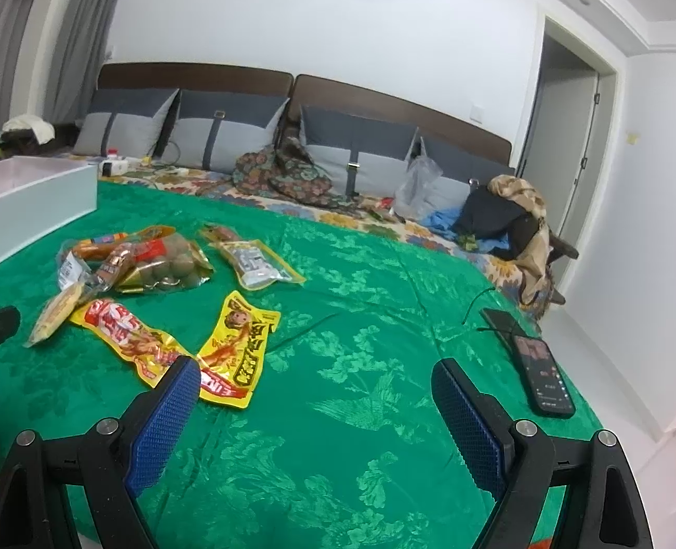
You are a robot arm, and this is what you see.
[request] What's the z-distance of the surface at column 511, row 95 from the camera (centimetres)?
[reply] The surface at column 511, row 95 sits about 151.7 cm away.
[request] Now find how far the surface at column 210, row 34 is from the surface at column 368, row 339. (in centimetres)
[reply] They're about 188.2 cm apart.
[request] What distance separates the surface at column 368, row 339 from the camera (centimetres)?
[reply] Somewhere near 38.6 cm.
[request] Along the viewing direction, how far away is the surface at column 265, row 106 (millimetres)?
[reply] Close to 1394 mm.
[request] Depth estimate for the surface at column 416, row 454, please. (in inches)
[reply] Roughly 9.6 in from the viewpoint.
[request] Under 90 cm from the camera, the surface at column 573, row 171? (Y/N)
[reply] N
